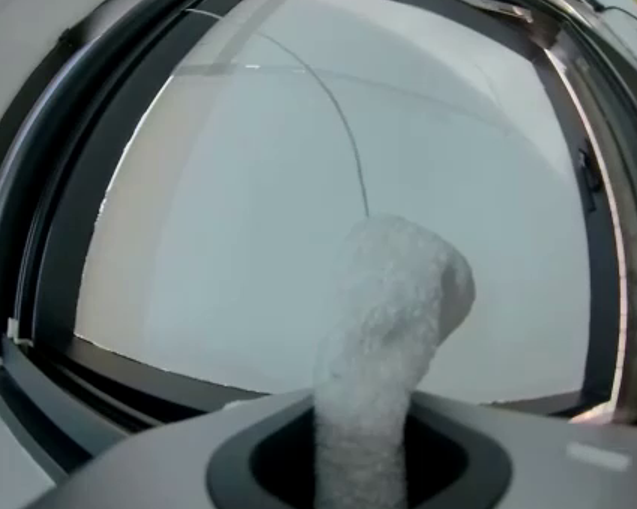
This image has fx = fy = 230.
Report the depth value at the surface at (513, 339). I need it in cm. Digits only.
20
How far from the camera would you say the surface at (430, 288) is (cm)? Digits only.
9
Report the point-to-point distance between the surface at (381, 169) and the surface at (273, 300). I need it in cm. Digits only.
18
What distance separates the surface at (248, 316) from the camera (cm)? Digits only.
20
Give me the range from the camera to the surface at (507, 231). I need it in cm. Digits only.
23
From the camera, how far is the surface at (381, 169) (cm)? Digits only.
24
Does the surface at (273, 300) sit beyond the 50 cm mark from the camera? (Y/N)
N
